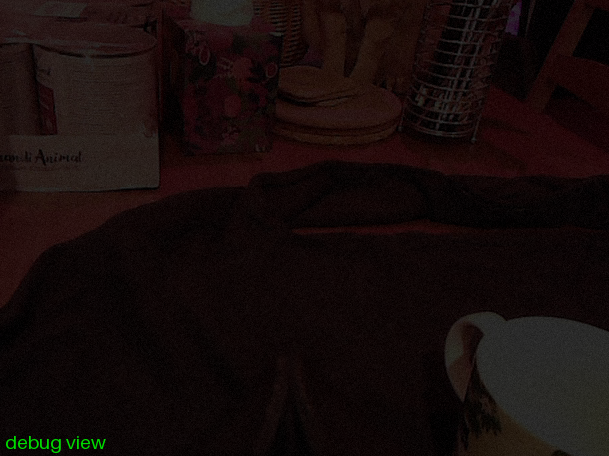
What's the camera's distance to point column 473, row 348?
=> 12 inches.
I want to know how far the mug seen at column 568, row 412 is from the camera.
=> 11 inches.
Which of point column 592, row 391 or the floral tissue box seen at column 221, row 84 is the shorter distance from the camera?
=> Point column 592, row 391.
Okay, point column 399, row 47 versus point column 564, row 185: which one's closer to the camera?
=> Point column 564, row 185.
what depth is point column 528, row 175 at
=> 23 inches.
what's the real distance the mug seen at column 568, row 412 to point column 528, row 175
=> 13 inches.
